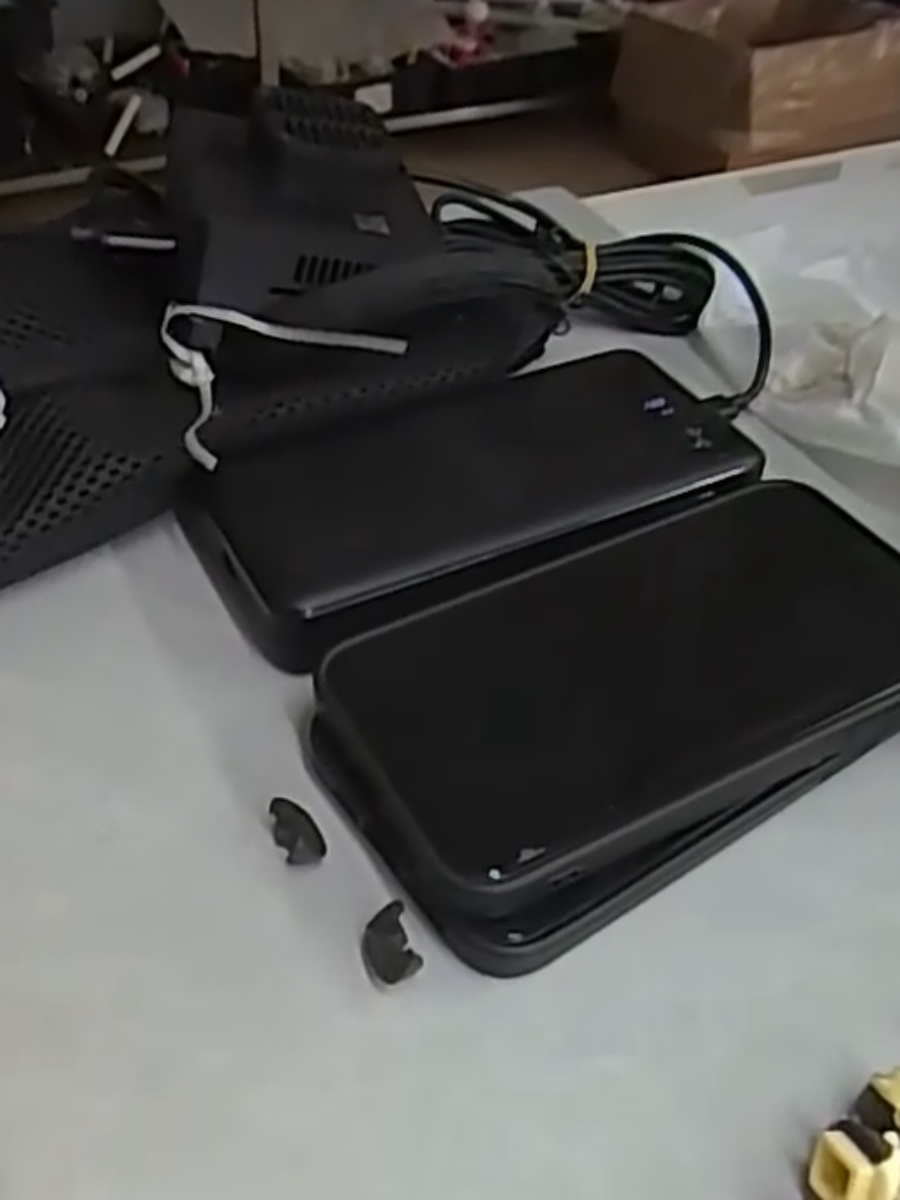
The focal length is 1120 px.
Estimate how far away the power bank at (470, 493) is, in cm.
32.4
